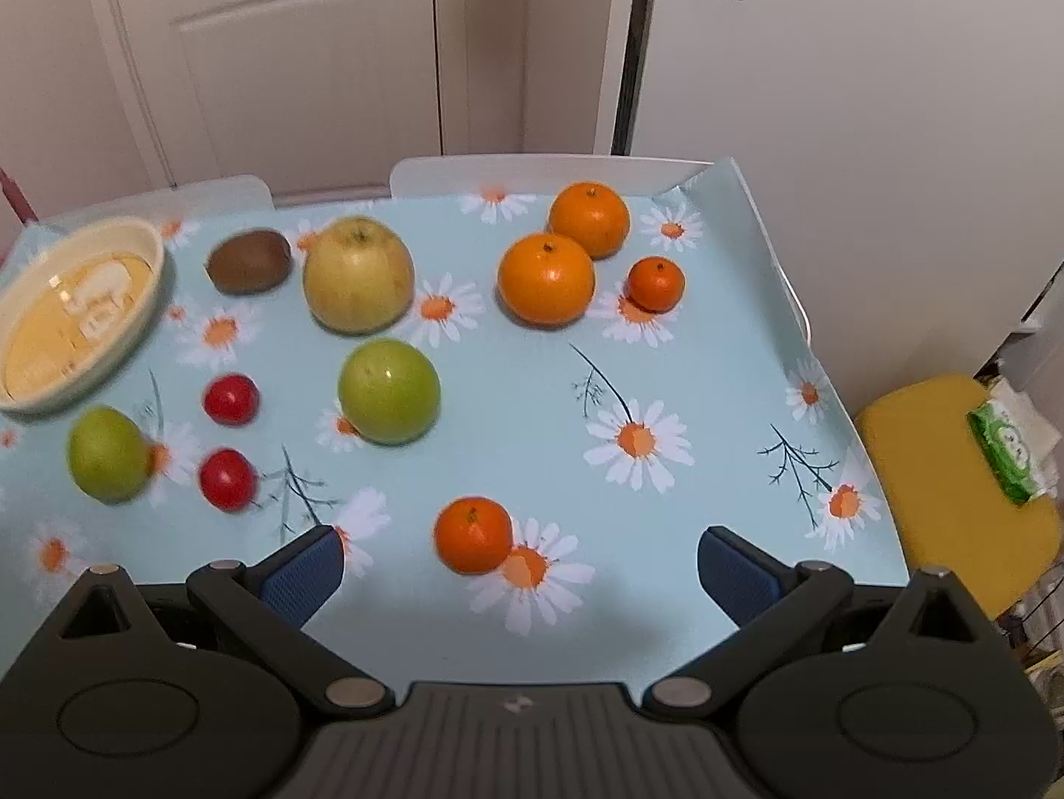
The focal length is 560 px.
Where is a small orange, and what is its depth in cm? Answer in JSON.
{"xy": [589, 212], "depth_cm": 37.0}
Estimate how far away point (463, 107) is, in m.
1.20
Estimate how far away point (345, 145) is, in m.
1.25
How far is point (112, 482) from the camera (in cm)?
24.7
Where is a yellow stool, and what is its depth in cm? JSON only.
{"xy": [953, 514], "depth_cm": 61.7}
